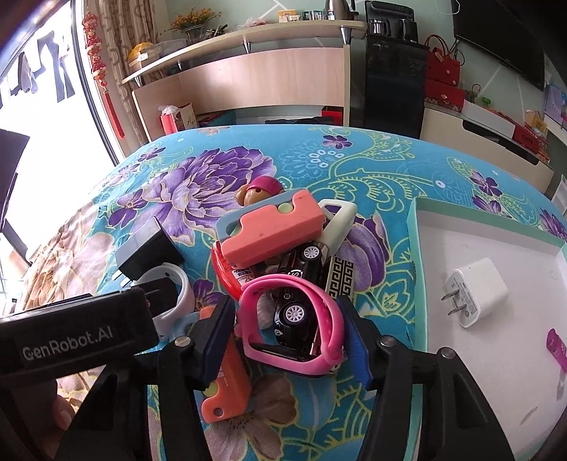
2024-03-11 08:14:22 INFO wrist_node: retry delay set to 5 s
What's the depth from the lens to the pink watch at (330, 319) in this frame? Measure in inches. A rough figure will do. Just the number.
4
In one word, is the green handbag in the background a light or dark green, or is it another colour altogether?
Red
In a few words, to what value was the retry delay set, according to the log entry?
5 s
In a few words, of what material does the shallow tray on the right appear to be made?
Moulded plastic
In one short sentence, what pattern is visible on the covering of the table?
It bears large purple flowers and curling yellow-green scrollwork on a blue ground.
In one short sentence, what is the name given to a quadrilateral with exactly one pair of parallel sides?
Such a quadrilateral is called a trapezium, or a trapezoid in American English.
